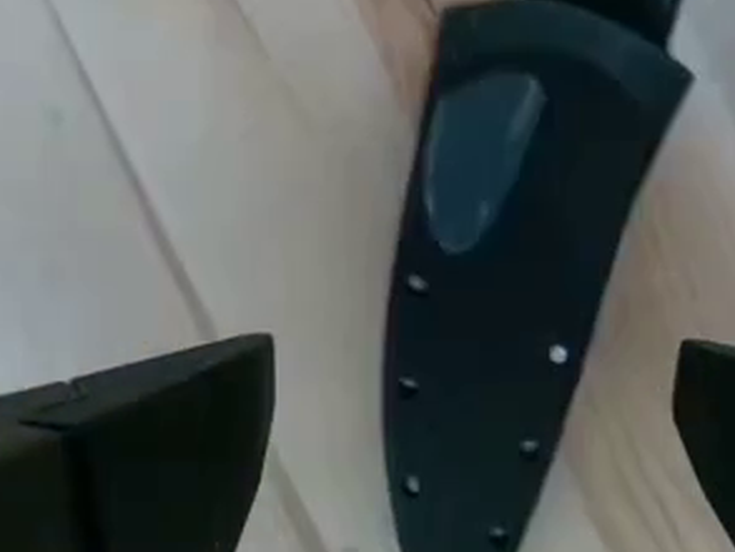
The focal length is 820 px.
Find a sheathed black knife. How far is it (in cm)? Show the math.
Location: (558, 79)
Endpoints: (411, 174), (625, 217)
Span in pixels = √((625 − 411)² + (217 − 174)²) = 218 px
Real span ≈ 3.0 cm
Depth = focal length × real span ÷ span in pixels = 820 × 3.0 ÷ 218 = 11.3 cm
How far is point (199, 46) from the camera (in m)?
0.125
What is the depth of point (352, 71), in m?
0.123
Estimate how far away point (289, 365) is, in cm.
13.3
